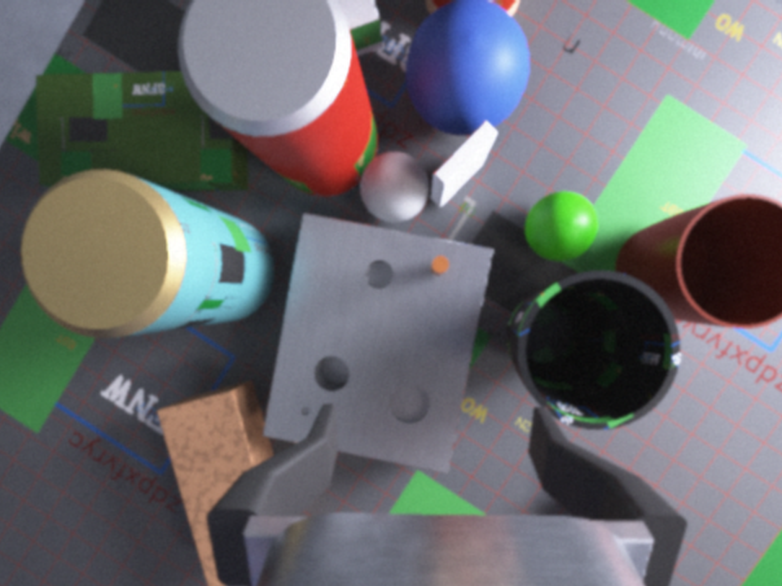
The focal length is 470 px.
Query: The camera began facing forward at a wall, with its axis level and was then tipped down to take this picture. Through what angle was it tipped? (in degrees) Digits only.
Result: 86
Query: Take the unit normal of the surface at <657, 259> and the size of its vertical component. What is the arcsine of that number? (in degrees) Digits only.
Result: 1
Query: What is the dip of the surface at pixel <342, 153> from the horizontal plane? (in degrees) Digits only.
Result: 90
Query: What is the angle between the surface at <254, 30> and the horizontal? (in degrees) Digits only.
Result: 0
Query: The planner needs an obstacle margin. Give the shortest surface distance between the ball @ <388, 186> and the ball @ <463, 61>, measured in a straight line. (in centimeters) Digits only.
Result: 2
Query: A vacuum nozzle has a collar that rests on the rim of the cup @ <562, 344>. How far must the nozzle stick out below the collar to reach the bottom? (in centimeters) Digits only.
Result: 9
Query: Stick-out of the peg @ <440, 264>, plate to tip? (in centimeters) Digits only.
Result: 4
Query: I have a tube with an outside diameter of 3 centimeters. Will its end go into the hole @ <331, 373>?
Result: no
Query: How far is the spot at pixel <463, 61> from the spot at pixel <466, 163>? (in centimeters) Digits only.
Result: 5
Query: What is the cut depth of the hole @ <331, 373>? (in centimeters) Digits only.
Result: 2
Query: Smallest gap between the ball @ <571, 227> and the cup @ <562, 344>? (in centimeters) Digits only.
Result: 2
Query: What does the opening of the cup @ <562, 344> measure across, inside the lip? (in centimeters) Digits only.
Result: 6
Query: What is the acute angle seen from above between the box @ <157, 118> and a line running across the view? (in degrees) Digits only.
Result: 0
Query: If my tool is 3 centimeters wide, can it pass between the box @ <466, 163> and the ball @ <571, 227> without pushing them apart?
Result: yes
